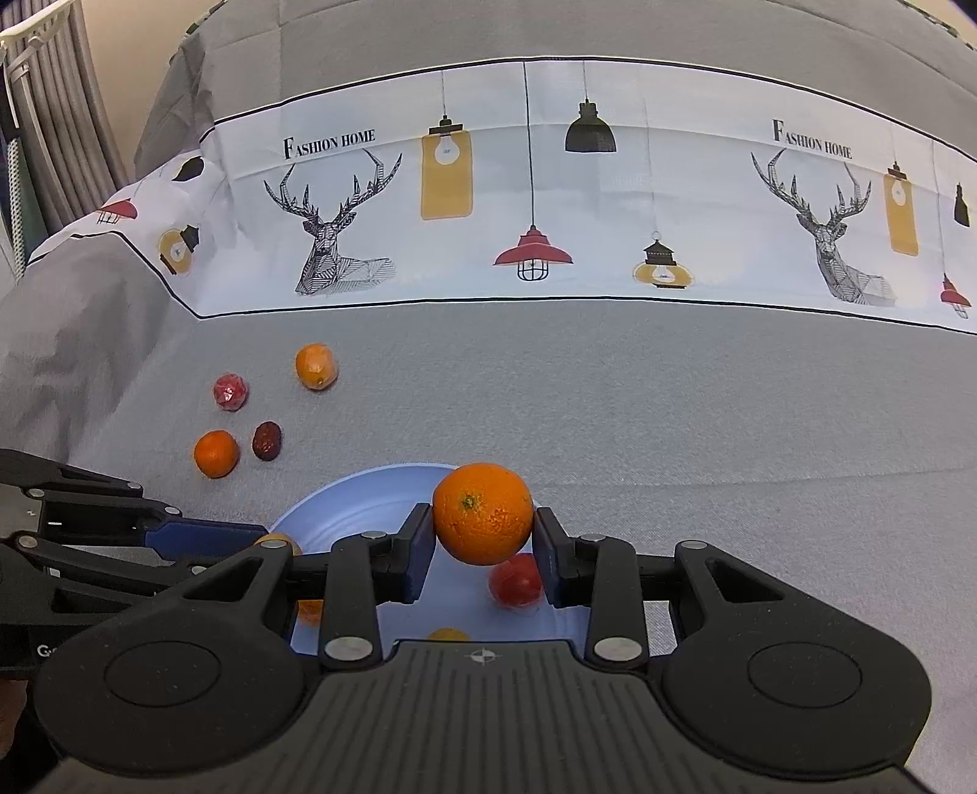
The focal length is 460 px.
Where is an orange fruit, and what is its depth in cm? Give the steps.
Location: (483, 502)
Edge pixels: (483, 463), (483, 565)
Apparent size = 565 − 463 = 102 px
Actual size ≈ 3.4 cm
Distance from the camera = focal length × actual size ÷ apparent size = 460 × 3.4 ÷ 102 = 15.3 cm
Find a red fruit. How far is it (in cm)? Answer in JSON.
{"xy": [513, 580], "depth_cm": 21.5}
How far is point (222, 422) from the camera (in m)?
0.352
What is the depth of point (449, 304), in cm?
43.4
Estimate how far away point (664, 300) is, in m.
0.406
